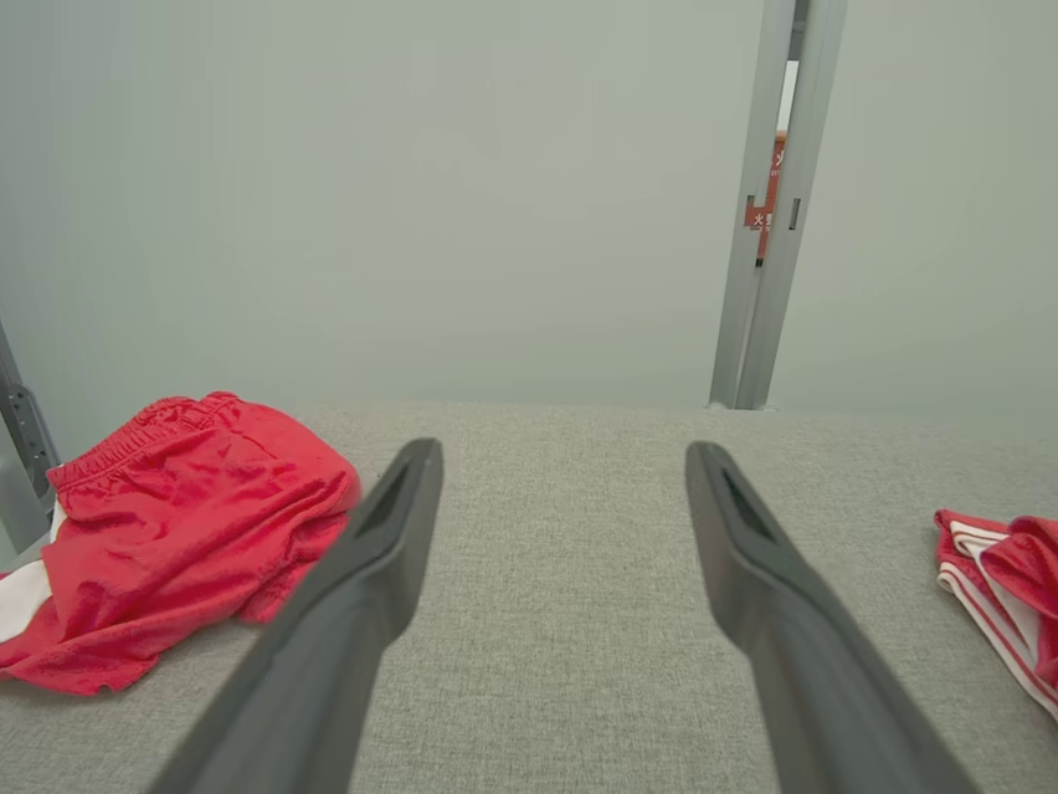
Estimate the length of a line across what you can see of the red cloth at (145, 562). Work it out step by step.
Real span ≈ 19.2 cm
Endpoints: (46, 687), (268, 409)
Span in pixels = √((268 - 46)² + (687 - 409)²) = 356 px
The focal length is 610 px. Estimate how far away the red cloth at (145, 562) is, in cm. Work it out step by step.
Depth = focal length · real span / span in pixels = 610 · 19.2 / 356 = 32.9 cm
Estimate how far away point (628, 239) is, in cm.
71.7
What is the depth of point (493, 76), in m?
0.65
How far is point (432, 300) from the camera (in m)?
0.76
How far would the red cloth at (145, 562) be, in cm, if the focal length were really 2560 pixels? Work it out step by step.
Depth = focal length · real span / span in pixels = 2560 · 19.2 / 356 = 138.1 cm
